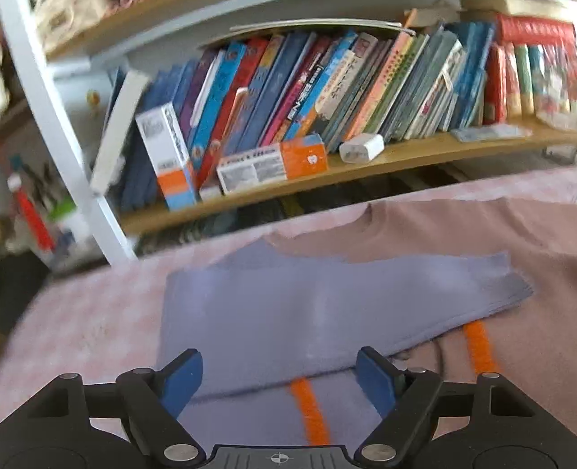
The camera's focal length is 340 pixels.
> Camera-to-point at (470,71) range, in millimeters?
425 mm
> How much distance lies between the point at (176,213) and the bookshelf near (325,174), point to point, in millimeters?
209 mm
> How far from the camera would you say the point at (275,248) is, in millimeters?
358 mm
